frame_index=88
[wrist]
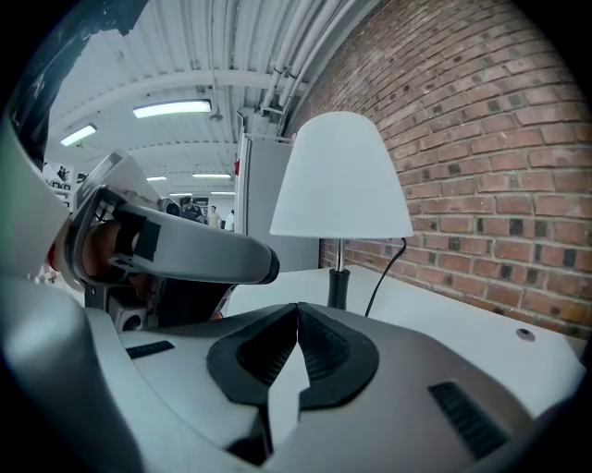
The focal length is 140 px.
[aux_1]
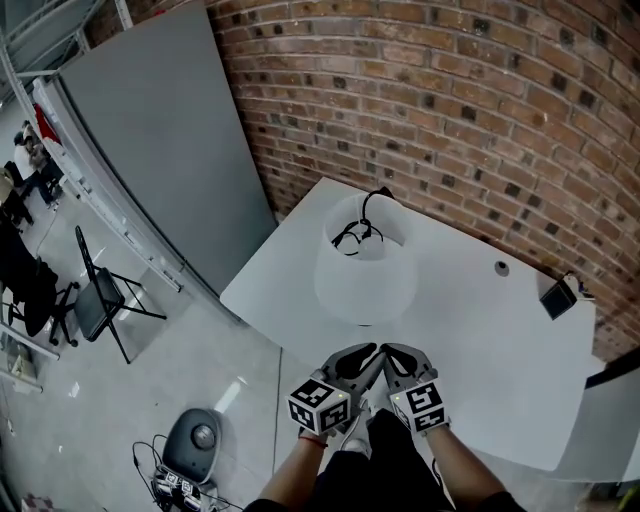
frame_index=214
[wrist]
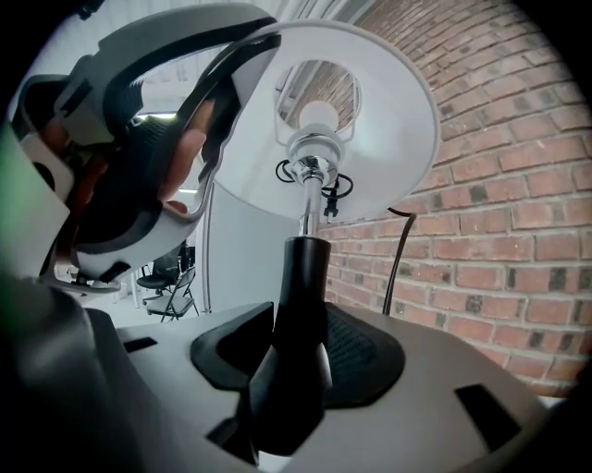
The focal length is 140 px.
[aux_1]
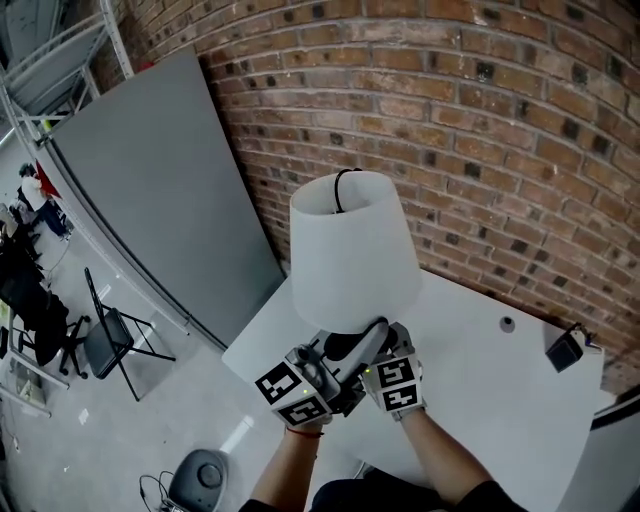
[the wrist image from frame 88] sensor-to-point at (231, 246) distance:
6.5 cm.
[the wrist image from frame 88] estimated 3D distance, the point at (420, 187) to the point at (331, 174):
49.9 cm.
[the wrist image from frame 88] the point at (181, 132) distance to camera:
208.8 cm.
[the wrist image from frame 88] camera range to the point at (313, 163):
15.3 cm.
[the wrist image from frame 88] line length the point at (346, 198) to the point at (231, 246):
11.1 cm.
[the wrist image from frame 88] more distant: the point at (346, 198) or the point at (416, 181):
The point at (416, 181).
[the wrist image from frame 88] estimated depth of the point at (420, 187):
39.7 cm.
